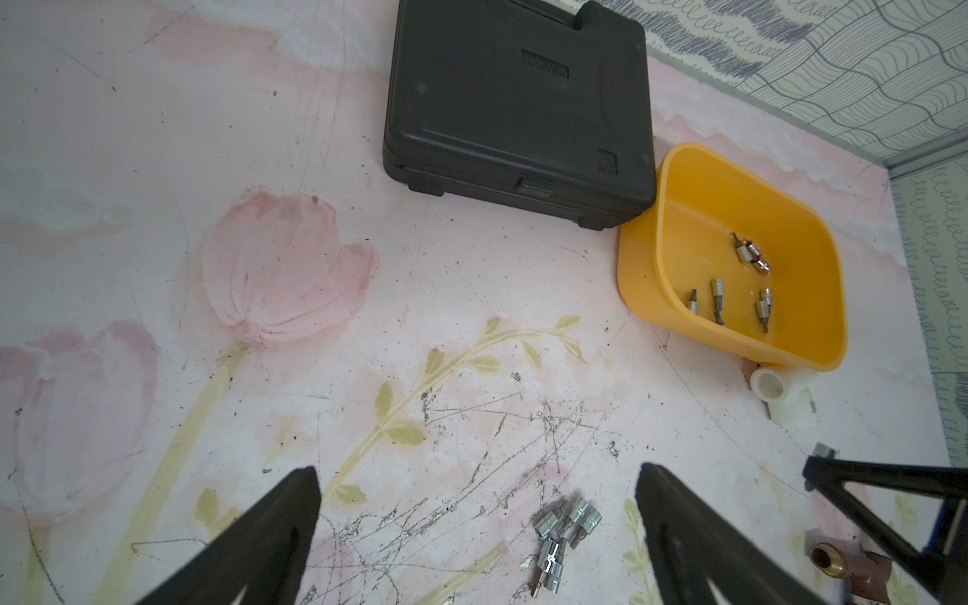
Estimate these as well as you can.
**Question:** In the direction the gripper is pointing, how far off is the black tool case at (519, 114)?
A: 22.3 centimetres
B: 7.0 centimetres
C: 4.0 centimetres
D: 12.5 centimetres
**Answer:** A

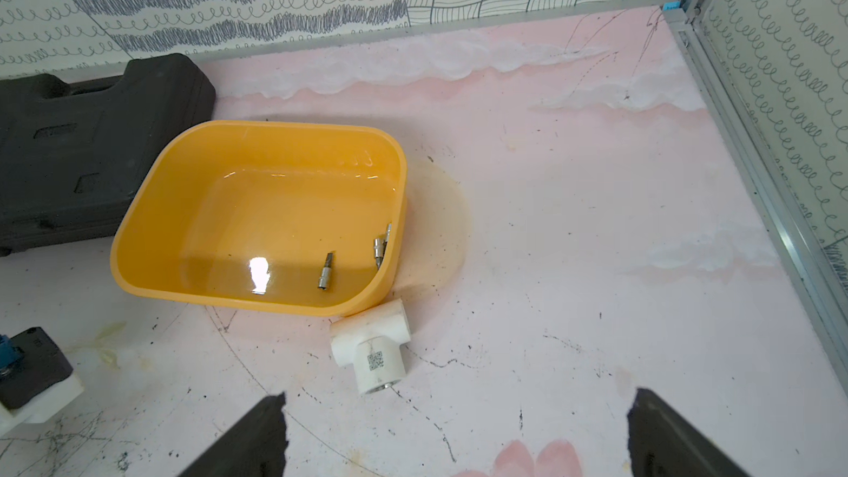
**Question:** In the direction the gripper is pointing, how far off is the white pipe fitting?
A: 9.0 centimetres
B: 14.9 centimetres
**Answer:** B

